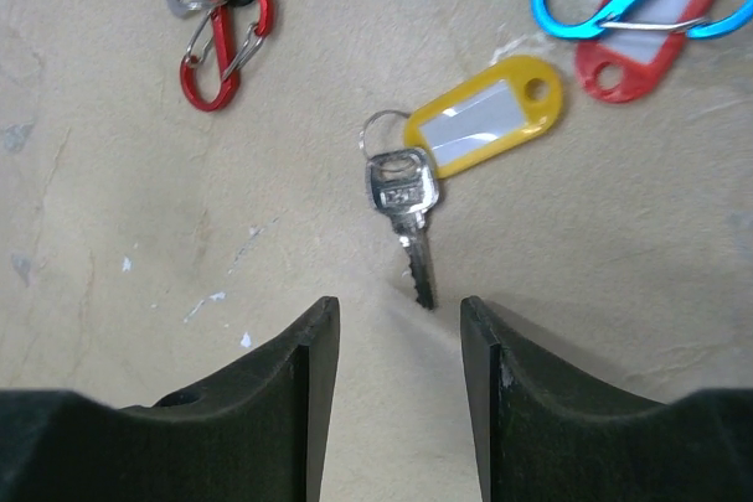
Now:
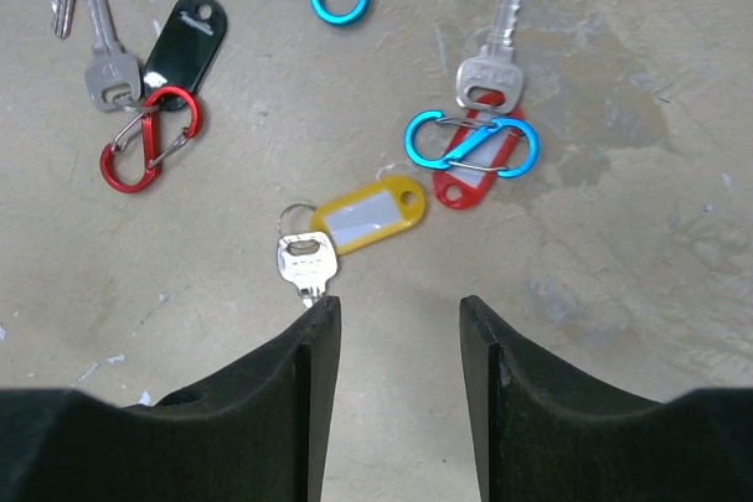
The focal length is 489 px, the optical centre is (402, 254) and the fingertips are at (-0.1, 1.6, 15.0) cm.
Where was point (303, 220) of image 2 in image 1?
[396, 133]
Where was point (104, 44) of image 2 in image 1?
out of view
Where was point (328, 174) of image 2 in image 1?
[426, 66]
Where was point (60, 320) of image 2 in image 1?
[169, 253]
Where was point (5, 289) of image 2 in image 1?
[124, 221]
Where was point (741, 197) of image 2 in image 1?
out of view
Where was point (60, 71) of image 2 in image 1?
out of view
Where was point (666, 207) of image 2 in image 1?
out of view
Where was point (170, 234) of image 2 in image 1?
[254, 159]
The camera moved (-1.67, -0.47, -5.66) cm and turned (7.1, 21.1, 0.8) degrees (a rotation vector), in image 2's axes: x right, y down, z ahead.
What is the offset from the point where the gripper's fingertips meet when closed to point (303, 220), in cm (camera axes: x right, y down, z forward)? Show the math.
Same point in image 1: (396, 133)
Lens distortion: small
With the camera's turn undone = (396, 133) rotated by (-7.1, -21.1, -0.8) degrees = (207, 191)
Shift in x = 207 - 303 = -96 px
Pixels from centre = 207 - 402 = -195 px
Depth = (focal length × move right - pixels from centre × move ahead) / shift = (489 × (-1.67) - (-195) × (-5.66)) / (-96) = (-816.63 - 1103.7) / (-96) = -1920.33 / (-96) = 20.0 cm
Right of the camera = (x - centre x) × depth / focal length = (303 - 402) × 20.0 / 489 = -4.0 cm
Down from the camera = (y - centre y) × depth / focal length = (220 - 254) × 20.0 / 489 = -1.4 cm
Offset = (right, down, depth) - fingertips = (-4.0, -1.4, 20.0) - (-0.1, 1.6, 15.0) = (-3.9, -3.0, 5.0) cm
Between the fingers? no
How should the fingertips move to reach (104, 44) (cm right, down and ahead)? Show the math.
Same point in image 1: out of view, so can't triangulate
Depth by eye ≈ 19.4 cm
Right of the camera ≈ -12.0 cm
Down from the camera ≈ -8.5 cm
Offset = (right, down, depth) - fingertips = (-12.0, -8.5, 19.4) - (-0.1, 1.6, 15.0) = (-11.9, -10.1, 4.4) cm
Between the fingers? no
